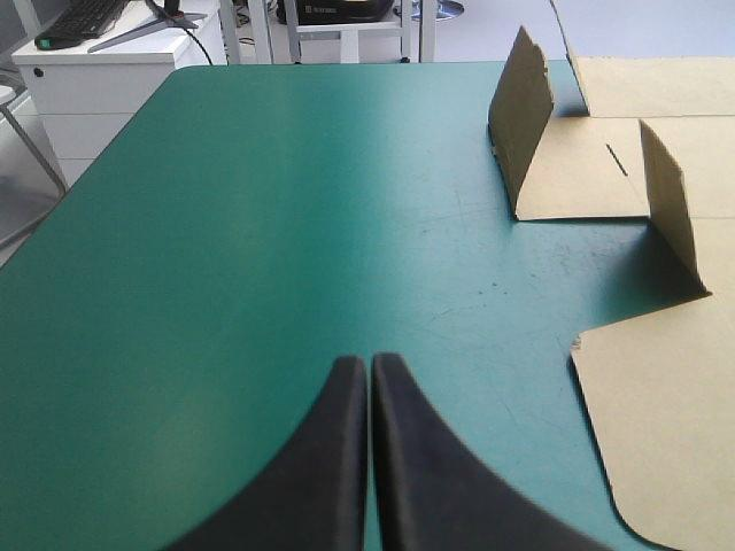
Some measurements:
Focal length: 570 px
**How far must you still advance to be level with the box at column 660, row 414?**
15.4 centimeters more.

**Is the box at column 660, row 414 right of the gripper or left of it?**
Pretty sure it's right.

